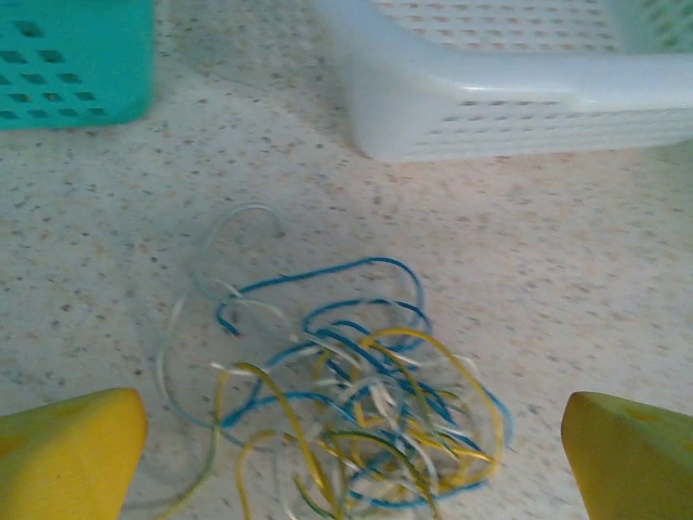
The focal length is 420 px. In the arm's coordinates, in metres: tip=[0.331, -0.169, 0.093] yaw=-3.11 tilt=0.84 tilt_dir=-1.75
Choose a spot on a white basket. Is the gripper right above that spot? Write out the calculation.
White basket: pixel (509, 98)
Where the gripper would land: (307, 412)
Offset right in the image ≈ 0.035 m
Offset up in the image ≈ 0.075 m
Image right, in the arm's axes = (cos(yaw), sin(yaw)) = (cos(-3.11), sin(-3.11)) = (-1.000, -0.032)
Image up, in the arm's axes = (-sin(yaw), cos(yaw)) = (0.032, -1.000)
Move = offset right · image right + offset up · image up = 0.035 · (-1.000, -0.032) + 0.075 · (0.032, -1.000) = (-0.033, -0.076) m
New position = tip + move = (0.331, -0.169) + (-0.033, -0.076) = (0.298, -0.245) m
Distance to move = √((-0.033)² + (-0.076)²) = 0.083 m
Lined up (within 0.02 m)? 0.083 ≥ 0.02, so no
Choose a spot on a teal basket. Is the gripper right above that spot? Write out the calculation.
Teal basket: pixel (65, 60)
Where the gripper would land: (307, 412)
Offset right in the image ≈ -0.087 m
Offset up in the image ≈ 0.102 m
Image right, in the arm's axes = (cos(yaw), sin(yaw)) = (cos(-3.11), sin(-3.11)) = (-1.000, -0.032)
Image up, in the arm's axes = (-sin(yaw), cos(yaw)) = (0.032, -1.000)
Move = offset right · image right + offset up · image up = -0.087 · (-1.000, -0.032) + 0.102 · (0.032, -1.000) = (0.090, -0.099) m
New position = tip + move = (0.331, -0.169) + (0.090, -0.099) = (0.421, -0.268) m
Distance to move = √(0.090² + (-0.099)²) = 0.134 m
Lined up (within 0.02 m)? 0.134 ≥ 0.02, so no
